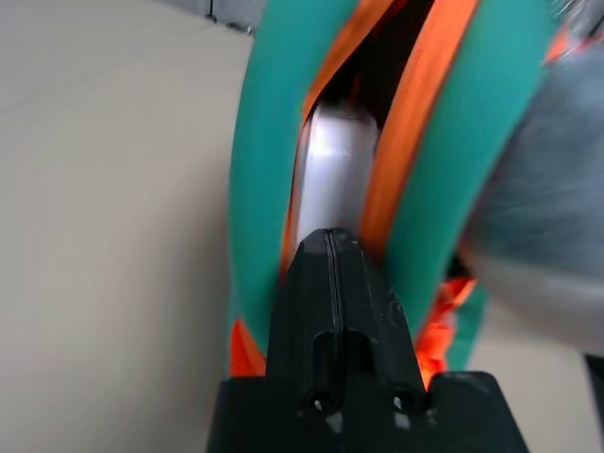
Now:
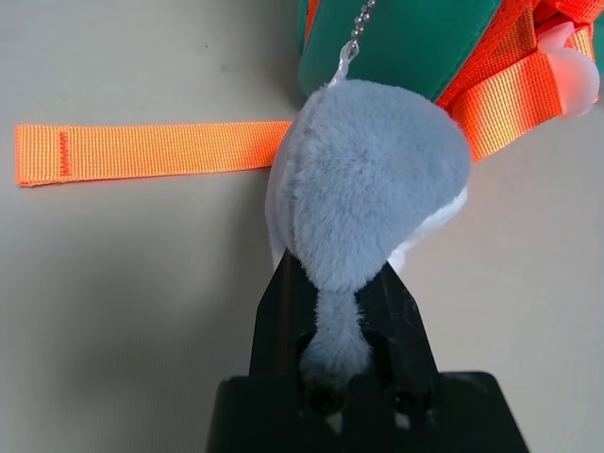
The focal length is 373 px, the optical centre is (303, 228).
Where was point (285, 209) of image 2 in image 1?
moved
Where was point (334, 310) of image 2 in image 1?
moved
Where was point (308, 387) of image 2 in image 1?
on the gripper
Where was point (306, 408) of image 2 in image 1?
on the gripper
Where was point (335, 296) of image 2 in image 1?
moved
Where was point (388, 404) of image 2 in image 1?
on the gripper
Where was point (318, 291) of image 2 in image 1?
moved
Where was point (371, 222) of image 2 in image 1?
out of view
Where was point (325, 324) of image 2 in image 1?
moved
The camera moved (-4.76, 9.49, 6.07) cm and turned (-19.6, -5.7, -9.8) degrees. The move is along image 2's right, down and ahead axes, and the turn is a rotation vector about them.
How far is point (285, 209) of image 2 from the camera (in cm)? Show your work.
Same point in image 1: it moved, so can't triangulate
Depth ≈ 9.4 cm
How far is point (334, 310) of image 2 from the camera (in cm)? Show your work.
Same point in image 1: it moved, so can't triangulate
Depth ≈ 7.9 cm
